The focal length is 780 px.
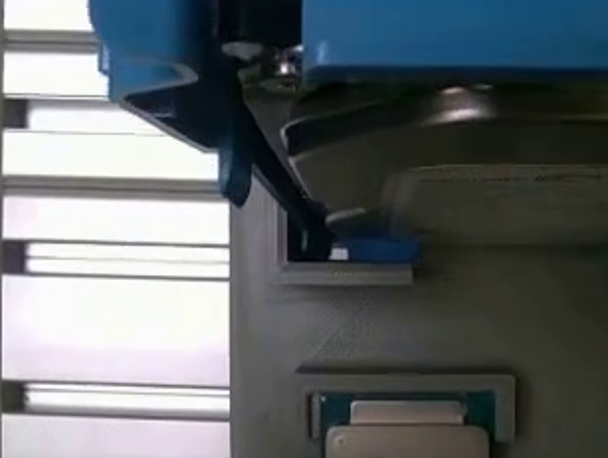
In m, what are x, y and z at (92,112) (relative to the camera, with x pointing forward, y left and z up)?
(0.224, 0.059, 0.032)

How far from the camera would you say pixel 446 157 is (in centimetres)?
8.1

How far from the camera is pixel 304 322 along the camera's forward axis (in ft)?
0.682

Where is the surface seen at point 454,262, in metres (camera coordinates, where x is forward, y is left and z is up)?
(0.205, -0.040, -0.009)

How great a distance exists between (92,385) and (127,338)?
1.8 cm

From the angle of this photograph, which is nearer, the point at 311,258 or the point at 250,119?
the point at 250,119

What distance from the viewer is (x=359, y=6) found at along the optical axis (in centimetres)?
5.6

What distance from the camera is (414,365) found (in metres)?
0.204

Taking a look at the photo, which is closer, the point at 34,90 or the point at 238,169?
the point at 238,169

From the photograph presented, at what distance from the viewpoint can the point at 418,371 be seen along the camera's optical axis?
8.04 inches

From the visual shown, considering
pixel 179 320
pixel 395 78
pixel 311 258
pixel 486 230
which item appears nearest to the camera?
pixel 395 78

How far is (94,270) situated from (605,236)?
137mm

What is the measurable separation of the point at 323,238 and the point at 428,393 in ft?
0.158

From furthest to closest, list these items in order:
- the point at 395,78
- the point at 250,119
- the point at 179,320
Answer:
1. the point at 179,320
2. the point at 250,119
3. the point at 395,78

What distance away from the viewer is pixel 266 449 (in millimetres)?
206

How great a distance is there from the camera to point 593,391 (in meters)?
0.200

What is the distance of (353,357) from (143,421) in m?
0.062

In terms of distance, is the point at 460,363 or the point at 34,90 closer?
the point at 460,363

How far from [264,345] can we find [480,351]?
0.189 ft

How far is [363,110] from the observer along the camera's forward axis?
0.234 feet

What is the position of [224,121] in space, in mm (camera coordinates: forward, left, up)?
(75, 7, 10)

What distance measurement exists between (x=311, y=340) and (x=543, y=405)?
64mm

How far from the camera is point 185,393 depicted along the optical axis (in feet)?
0.714
